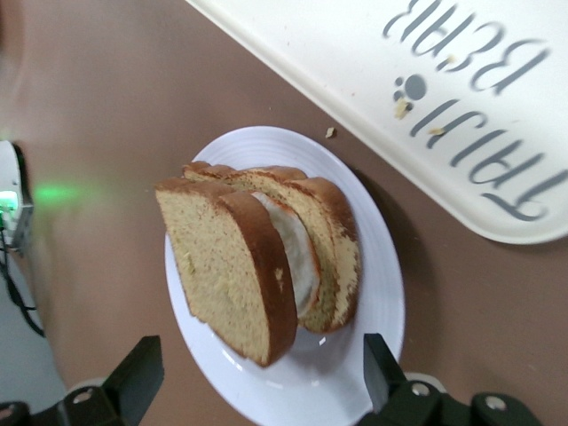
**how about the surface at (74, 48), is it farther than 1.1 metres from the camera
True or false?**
False.

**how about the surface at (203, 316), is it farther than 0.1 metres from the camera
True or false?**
True.

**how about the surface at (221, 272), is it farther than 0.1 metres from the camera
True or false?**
True.

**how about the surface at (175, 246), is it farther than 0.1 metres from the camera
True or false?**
True.

